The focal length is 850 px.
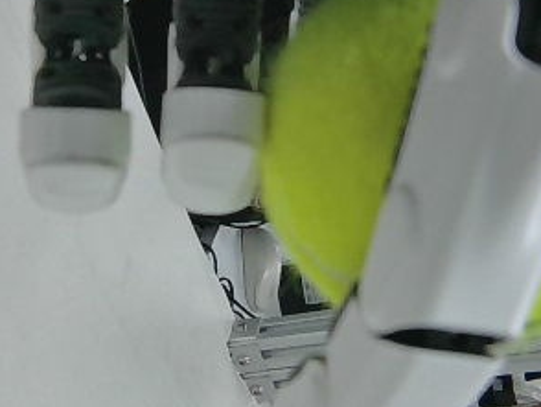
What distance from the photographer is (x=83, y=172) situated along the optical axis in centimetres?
14.5

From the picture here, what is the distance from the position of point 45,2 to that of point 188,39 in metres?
0.024

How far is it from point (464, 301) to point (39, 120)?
8.5 centimetres

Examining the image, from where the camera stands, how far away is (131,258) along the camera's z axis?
0.579m

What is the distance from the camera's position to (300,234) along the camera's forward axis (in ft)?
0.398

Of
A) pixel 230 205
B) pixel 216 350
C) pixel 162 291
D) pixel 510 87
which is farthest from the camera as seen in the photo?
pixel 216 350

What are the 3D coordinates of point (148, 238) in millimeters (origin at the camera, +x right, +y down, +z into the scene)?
(-88, 25, 609)

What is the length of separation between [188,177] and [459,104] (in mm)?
70

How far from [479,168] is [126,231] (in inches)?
20.09

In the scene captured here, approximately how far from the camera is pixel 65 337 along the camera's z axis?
48.4 centimetres

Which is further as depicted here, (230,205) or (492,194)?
(230,205)

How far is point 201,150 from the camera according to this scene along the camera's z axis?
0.138 metres

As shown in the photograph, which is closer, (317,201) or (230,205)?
(317,201)

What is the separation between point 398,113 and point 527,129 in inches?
1.16

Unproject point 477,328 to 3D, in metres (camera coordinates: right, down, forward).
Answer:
(0.022, 0.013, 0.091)

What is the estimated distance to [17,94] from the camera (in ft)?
1.566

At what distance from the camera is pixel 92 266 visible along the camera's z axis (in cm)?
52.6

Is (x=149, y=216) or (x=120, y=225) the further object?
(x=149, y=216)

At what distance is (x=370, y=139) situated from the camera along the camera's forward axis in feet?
0.357

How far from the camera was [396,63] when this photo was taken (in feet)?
0.344

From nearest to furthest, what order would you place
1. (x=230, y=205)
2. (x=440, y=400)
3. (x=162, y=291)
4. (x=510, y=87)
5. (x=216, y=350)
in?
(x=510, y=87) → (x=440, y=400) → (x=230, y=205) → (x=162, y=291) → (x=216, y=350)

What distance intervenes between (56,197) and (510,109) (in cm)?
9.3

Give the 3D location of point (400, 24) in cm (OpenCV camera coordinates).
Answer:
(1.6, -2.2, 10.4)
